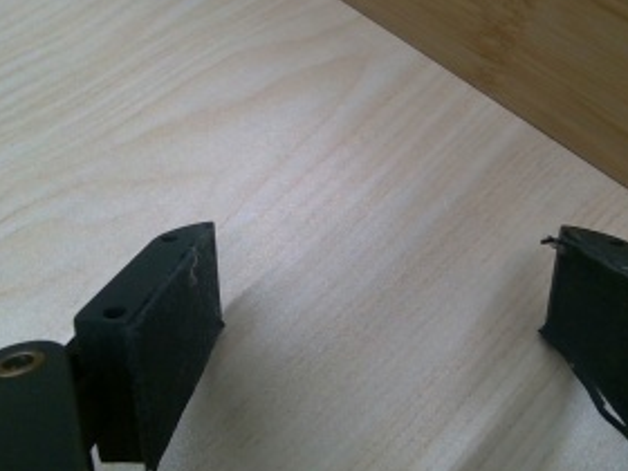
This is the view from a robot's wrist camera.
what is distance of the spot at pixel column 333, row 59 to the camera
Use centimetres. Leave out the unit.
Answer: 14.3
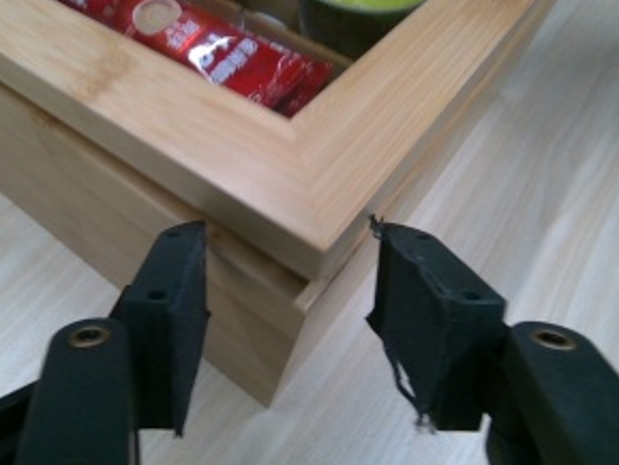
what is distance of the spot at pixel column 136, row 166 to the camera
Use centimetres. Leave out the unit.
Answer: 9.6
